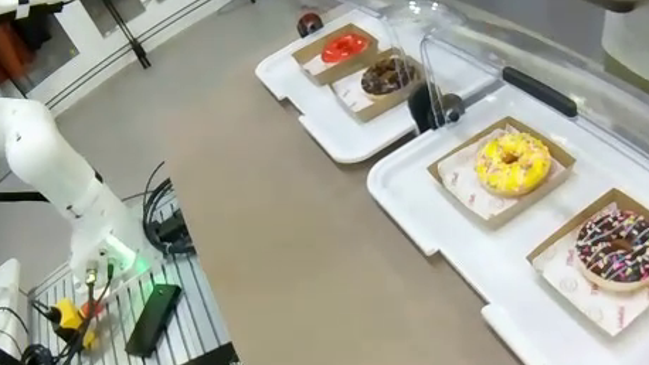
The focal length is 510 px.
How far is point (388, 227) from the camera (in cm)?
65.9
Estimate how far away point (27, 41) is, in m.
3.34
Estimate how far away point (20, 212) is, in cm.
300.7
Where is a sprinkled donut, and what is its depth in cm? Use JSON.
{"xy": [618, 244], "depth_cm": 48.9}
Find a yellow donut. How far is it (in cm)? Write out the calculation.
Pixel: (513, 161)
Edges: (476, 164), (550, 164)
Size in pixels = 550 - 476 = 74 px
Actual size ~ 9.3 cm
Distance from the camera = focal length * actual size / size in pixels = 510 * 9.3 / 74 = 64.1 cm
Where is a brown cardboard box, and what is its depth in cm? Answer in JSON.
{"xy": [347, 88], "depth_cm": 87.2}
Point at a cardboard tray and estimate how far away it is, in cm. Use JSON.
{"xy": [517, 205], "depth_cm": 59.1}
